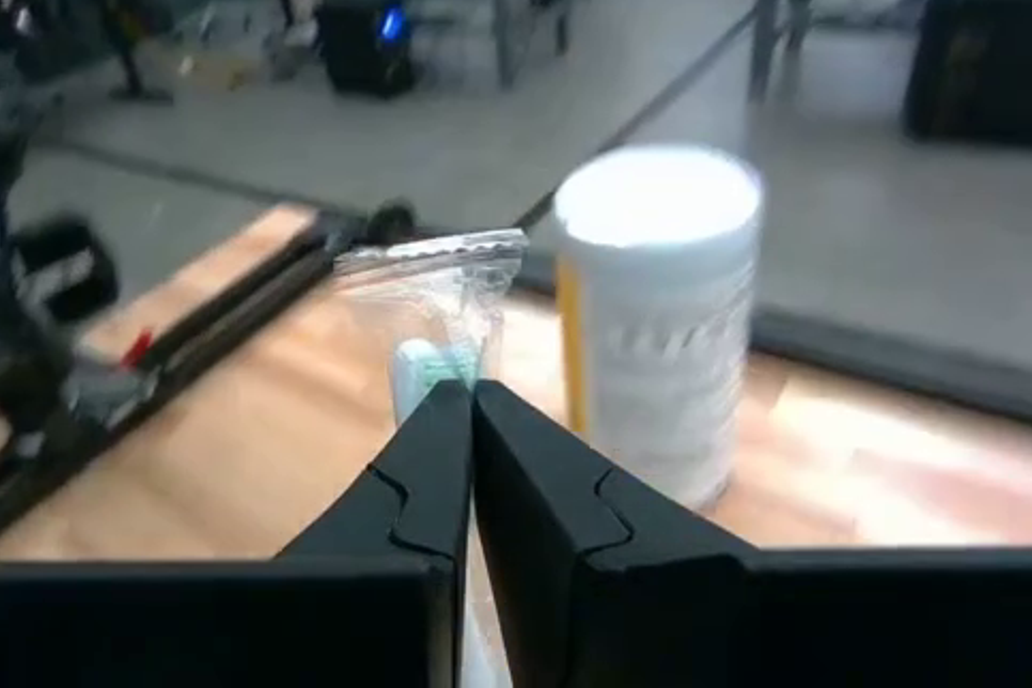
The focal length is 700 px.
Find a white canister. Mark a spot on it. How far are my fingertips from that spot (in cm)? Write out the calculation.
Where the fingertips would meet: pixel (482, 416), depth ≈ 10.9 cm
White canister: pixel (659, 206), depth ≈ 36.0 cm
Ahead = object depth - fingertip depth = 36.0 - 10.9 = 25.1 cm
Right of the fingertips ≈ 11.6 cm
Down from the fingertips ≈ -6.5 cm
Distance = √(ahead² + right² + down²) = √(25.1² + 11.6² + (-6.5)²) = 28.4 cm
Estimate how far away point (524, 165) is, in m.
2.756
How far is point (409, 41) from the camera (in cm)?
349.2
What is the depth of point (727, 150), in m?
2.594
